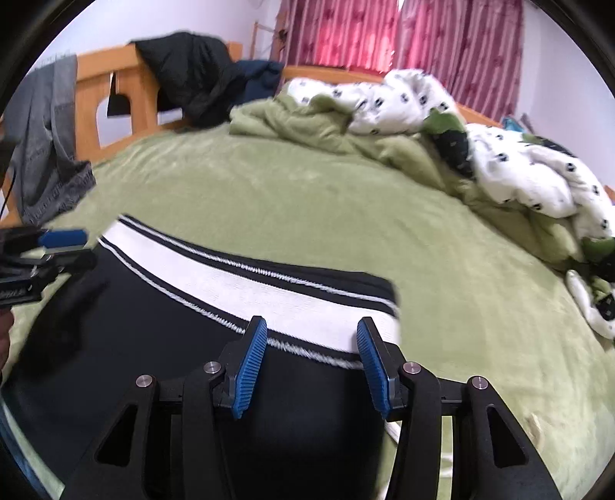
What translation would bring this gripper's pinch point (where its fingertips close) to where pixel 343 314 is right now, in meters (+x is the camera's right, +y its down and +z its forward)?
(0.017, -0.006, 0.008)

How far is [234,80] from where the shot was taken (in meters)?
0.66

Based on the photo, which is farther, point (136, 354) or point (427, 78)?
point (427, 78)

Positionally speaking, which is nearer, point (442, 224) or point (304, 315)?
point (304, 315)

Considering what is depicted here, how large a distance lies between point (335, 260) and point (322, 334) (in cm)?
15.8

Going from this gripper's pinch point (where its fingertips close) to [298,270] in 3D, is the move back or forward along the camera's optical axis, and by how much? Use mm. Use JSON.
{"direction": "forward", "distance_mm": 29}

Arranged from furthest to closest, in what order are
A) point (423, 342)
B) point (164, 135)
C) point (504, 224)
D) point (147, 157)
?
point (164, 135) → point (147, 157) → point (504, 224) → point (423, 342)

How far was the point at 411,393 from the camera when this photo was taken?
0.07 meters

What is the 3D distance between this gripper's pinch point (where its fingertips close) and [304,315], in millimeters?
12

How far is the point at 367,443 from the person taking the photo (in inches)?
3.73

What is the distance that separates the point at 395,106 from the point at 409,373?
0.62 metres

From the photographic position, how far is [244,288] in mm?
154

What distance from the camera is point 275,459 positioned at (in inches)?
3.50

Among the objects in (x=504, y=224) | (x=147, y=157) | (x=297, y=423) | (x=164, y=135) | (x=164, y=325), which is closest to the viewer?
(x=297, y=423)

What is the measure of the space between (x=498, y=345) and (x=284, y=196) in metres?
0.39

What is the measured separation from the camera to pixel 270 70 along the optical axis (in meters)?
0.72

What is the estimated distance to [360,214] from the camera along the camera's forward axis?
0.37m

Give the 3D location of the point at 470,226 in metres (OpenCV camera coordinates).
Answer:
(0.332, -0.077, 0.416)

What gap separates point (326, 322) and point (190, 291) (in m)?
0.10

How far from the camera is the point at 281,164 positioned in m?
0.49

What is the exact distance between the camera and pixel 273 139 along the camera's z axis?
64.2 centimetres

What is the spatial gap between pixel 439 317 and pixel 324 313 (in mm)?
171

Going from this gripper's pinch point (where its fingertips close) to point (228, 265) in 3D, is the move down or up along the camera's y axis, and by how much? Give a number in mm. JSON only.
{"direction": "up", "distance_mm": 35}

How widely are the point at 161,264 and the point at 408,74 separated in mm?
731

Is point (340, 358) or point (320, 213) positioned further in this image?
point (320, 213)

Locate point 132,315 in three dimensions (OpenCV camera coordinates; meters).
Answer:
(-0.136, 0.039, 0.138)

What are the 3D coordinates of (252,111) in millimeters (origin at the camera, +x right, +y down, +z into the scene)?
(-197, -496, 644)
